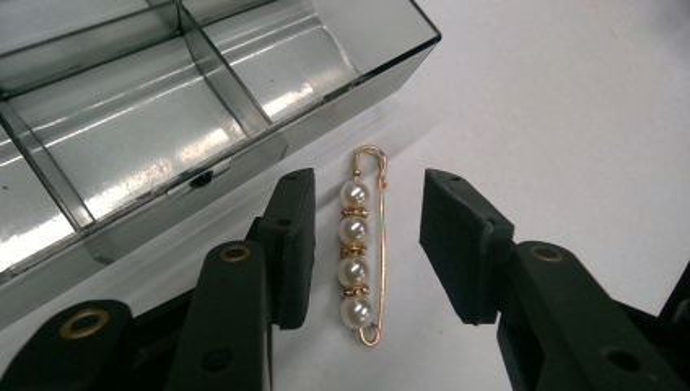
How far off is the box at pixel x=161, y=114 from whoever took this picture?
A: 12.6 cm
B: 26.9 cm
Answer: A: 12.6 cm
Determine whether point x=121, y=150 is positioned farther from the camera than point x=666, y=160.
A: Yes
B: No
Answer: B: No
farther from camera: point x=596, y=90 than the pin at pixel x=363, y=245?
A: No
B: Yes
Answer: B: Yes
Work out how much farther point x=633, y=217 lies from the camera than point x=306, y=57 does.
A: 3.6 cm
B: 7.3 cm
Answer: A: 3.6 cm
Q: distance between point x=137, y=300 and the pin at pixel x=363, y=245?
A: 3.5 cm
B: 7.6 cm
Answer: B: 7.6 cm
